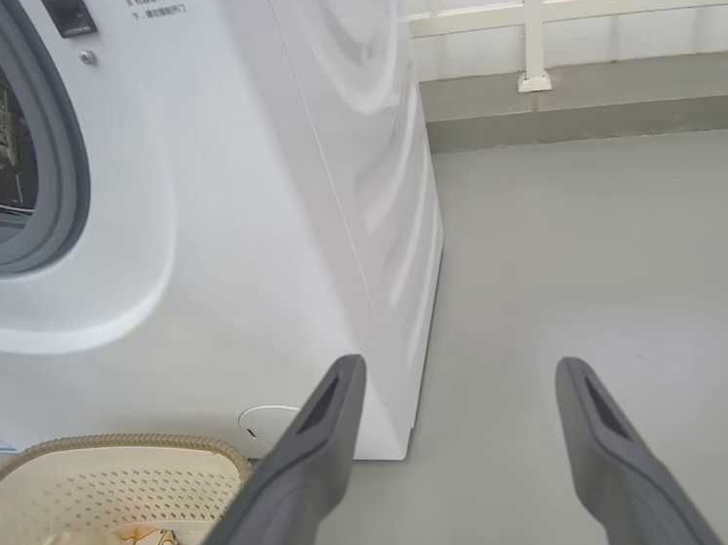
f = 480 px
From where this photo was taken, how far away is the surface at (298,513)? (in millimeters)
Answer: Estimated at 68 mm.
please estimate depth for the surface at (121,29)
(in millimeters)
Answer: Estimated at 253 mm.
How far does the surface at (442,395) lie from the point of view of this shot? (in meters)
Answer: Close to 0.555 m.
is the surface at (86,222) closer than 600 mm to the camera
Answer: Yes
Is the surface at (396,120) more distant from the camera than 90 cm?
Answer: No
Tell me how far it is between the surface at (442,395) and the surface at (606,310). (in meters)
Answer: About 0.240 m, straight-line.
